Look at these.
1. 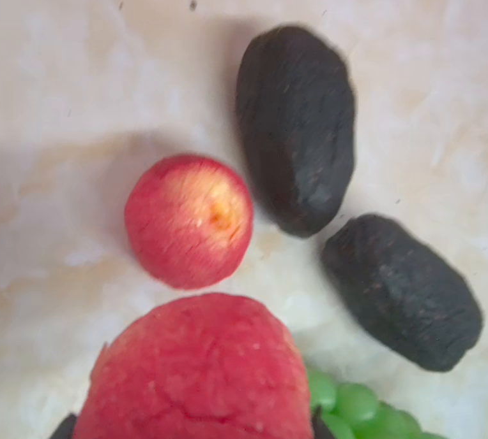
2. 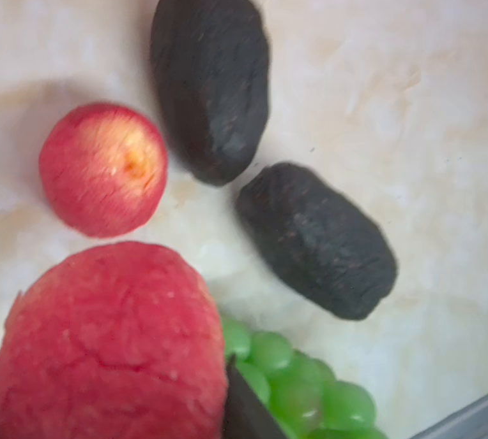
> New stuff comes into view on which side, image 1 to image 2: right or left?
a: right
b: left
a
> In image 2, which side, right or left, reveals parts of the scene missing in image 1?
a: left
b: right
b
